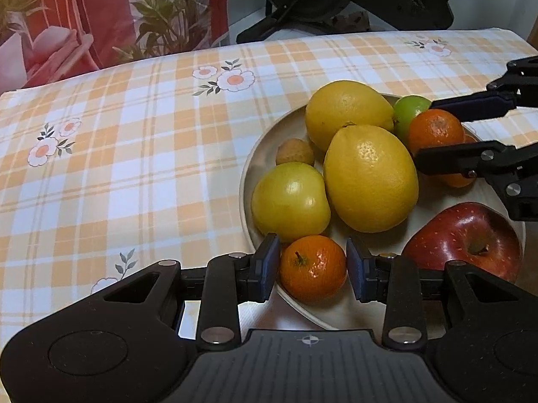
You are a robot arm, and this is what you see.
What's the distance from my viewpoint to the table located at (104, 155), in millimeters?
231

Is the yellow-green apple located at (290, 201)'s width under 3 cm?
No.

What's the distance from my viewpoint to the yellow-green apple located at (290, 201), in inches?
6.5

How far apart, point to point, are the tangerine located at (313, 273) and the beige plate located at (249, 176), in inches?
3.1

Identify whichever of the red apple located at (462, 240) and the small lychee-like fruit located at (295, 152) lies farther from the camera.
small lychee-like fruit

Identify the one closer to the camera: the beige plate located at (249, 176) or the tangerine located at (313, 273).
tangerine

